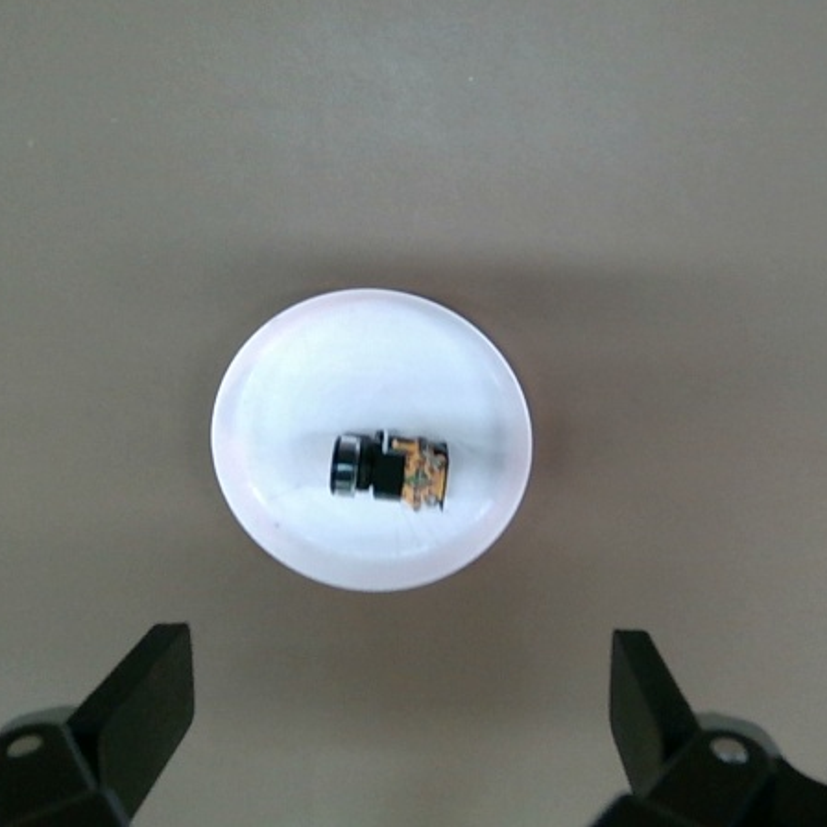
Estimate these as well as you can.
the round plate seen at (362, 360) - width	18.3 cm
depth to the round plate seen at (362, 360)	41.3 cm
